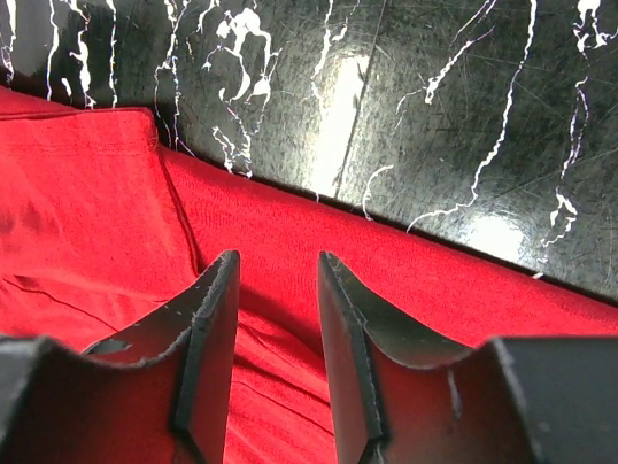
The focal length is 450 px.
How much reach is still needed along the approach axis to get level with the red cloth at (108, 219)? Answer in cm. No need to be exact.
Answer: Close to 9 centimetres.
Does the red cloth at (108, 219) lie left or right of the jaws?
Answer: Left, no doubt.
